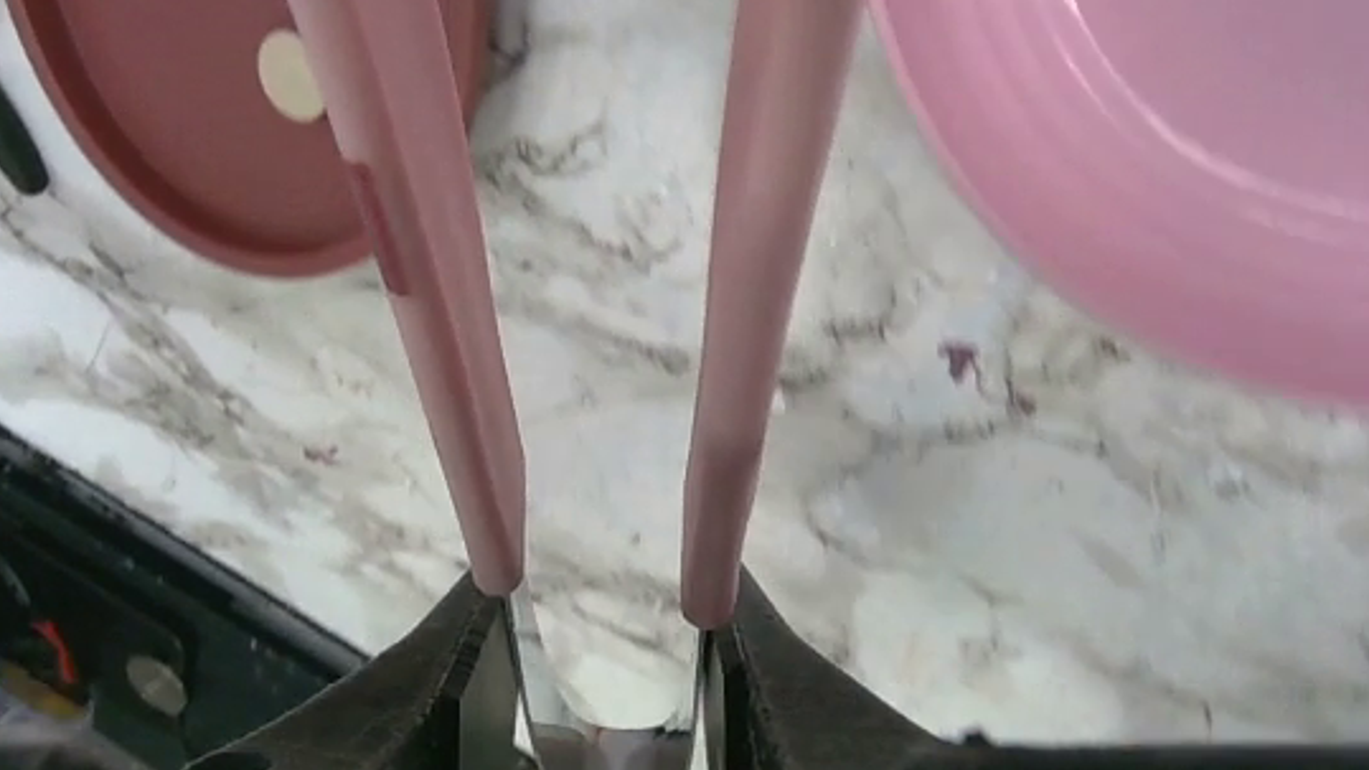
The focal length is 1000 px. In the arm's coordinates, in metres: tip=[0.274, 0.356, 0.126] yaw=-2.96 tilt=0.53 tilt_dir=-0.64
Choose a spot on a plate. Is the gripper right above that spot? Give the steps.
Plate: pixel (1174, 44)
Where the gripper would land: (805, 331)
Gap right in the image ≈ 0.067 m
Gap up in the image ≈ 0.066 m
Image right, in the arm's axes = (cos(yaw), sin(yaw)) = (cos(-2.96), sin(-2.96)) = (-0.984, -0.181)
Image up, in the arm's axes = (-sin(yaw), cos(yaw)) = (0.181, -0.984)
Move = gap right * image right + gap up * image up = 0.067 * (-0.984, -0.181) + 0.066 * (0.181, -0.984) = (-0.054, -0.077) m
New position = tip + move = (0.274, 0.356) + (-0.054, -0.077) = (0.220, 0.279) m
Distance to move = sqrt((-0.054)^2 + (-0.077)^2) = 0.094 m
Lined up (within 0.02 m)? 0.094 >= 0.02, so no
